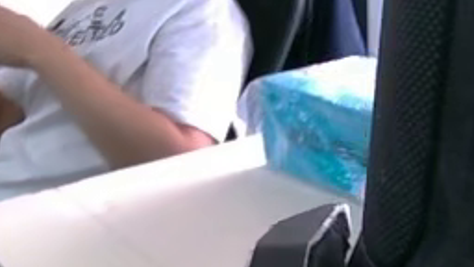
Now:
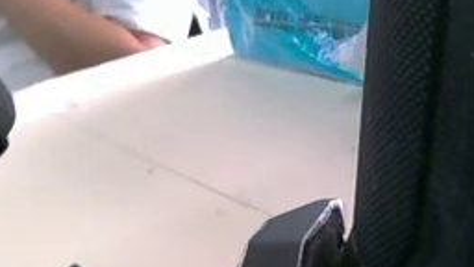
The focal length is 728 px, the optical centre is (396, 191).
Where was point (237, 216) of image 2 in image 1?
out of view
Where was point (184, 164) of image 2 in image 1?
out of view
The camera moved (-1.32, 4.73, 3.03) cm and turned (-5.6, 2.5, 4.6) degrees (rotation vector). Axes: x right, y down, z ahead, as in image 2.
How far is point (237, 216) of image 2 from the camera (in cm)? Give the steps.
In image 1: out of view, so can't triangulate
Estimated depth ≈ 44.0 cm
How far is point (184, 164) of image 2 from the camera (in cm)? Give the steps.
In image 1: out of view, so can't triangulate
Estimated depth ≈ 51.5 cm
